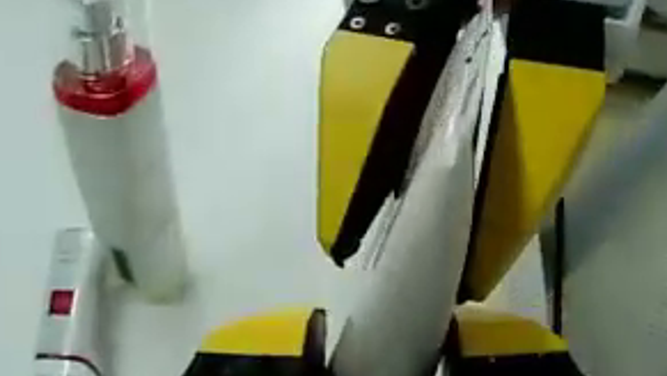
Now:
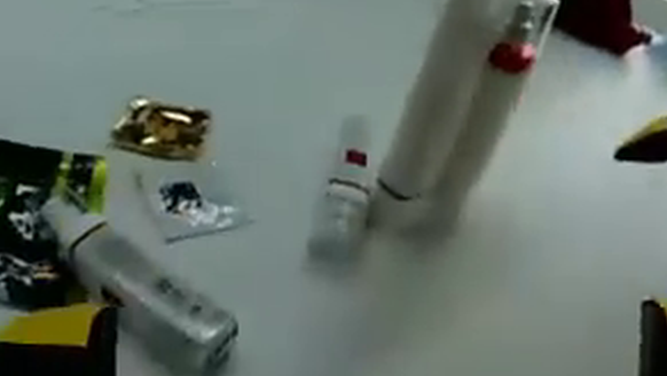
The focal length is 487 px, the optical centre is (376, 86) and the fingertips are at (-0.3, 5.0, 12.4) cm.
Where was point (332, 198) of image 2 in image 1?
out of view
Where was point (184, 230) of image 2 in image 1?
out of view
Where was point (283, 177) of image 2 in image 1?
out of view
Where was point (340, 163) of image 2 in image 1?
[46, 318]
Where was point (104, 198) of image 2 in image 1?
out of view
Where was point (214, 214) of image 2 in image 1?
out of view
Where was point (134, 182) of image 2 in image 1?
out of view
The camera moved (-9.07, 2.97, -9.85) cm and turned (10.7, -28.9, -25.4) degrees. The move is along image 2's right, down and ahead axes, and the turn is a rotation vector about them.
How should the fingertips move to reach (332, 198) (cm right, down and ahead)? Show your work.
Match in image 1: out of view, so can't triangulate
Depth by eye ≈ 28.3 cm
Right of the camera = (x - centre x) * depth / focal length = (332 - 376) * 28.3 / 487 = -2.6 cm
Down from the camera = (y - centre y) * depth / focal length = (198 - 86) * 28.3 / 487 = 6.5 cm
From the fingertips = (right, down, depth) - fingertips = (-2.6, 6.5, 28.3) - (-0.3, 5.0, 12.4) = (-2.3, 1.5, 15.9) cm
If I closed now, would that point be between the fingertips? no
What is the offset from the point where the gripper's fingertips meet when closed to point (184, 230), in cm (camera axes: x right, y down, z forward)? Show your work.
Match in image 1: out of view, so can't triangulate
Depth by eye ≈ 25.2 cm
Right of the camera ≈ -10.9 cm
Down from the camera ≈ 8.1 cm
From the fingertips = (right, down, depth) - fingertips = (-10.9, 8.1, 25.2) - (-0.3, 5.0, 12.4) = (-10.6, 3.1, 12.8) cm
If I closed now, would that point be between the fingertips? no
